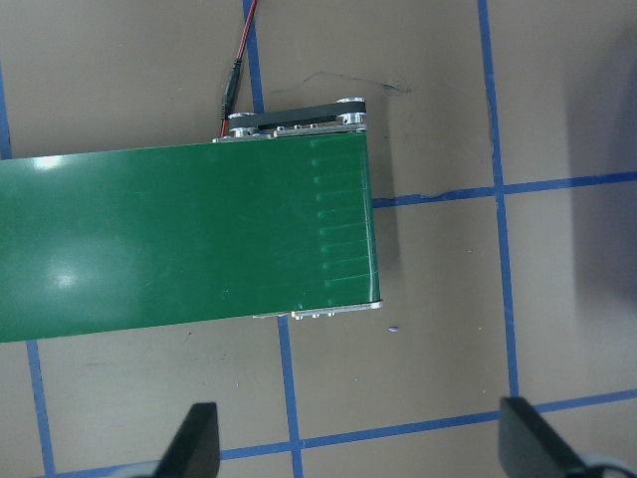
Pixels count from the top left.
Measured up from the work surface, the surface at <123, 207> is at 6.6 centimeters.
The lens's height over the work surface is 46.1 centimeters.
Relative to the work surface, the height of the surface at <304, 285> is 7.2 centimeters.
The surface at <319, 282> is 7.2 centimeters above the work surface.
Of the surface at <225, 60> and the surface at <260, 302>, the surface at <260, 302> is higher.
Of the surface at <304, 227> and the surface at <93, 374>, the surface at <304, 227> is higher.
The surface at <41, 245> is 6.6 centimeters above the work surface.
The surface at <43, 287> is 6.8 centimeters above the work surface.
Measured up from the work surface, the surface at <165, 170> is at 6.7 centimeters.
